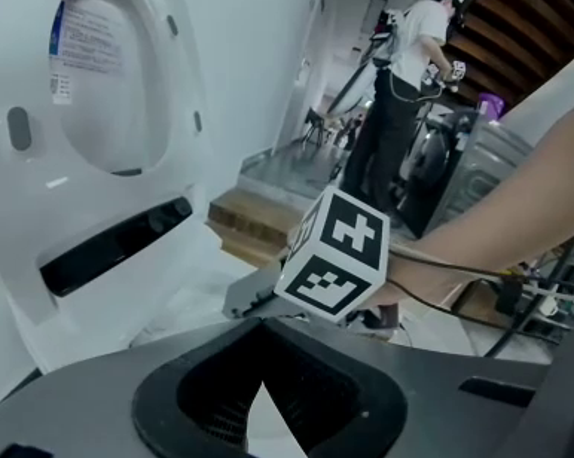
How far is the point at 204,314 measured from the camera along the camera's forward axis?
1.603ft

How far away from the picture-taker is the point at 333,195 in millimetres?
185

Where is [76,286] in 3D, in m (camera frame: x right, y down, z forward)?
(-0.242, 0.074, 0.195)

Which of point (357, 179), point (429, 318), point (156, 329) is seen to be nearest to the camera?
point (156, 329)

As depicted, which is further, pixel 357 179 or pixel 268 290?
pixel 357 179

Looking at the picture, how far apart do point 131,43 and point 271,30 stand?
1.078 meters

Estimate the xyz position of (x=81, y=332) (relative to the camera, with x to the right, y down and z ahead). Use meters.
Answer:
(-0.248, 0.137, 0.200)

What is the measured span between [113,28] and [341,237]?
42.9 centimetres

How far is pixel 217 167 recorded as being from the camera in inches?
41.45

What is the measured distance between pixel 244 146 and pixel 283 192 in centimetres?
37.7

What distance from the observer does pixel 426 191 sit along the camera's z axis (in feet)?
4.762

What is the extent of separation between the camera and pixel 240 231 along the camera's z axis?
3.831ft

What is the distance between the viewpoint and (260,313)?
0.833 feet

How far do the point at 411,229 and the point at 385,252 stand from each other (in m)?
1.529

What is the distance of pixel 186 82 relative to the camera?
1.054ft

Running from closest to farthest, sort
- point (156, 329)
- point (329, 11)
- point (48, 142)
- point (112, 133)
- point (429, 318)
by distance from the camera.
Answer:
point (48, 142) < point (112, 133) < point (156, 329) < point (429, 318) < point (329, 11)

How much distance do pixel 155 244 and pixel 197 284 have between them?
180 mm

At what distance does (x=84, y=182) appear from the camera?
177 millimetres

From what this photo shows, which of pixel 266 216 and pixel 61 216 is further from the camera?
pixel 266 216

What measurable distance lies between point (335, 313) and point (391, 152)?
136.9 centimetres

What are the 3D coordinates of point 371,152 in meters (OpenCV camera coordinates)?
(0.553, -0.486, 1.389)

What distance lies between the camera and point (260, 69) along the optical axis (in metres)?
1.064

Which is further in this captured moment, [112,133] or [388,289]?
[112,133]
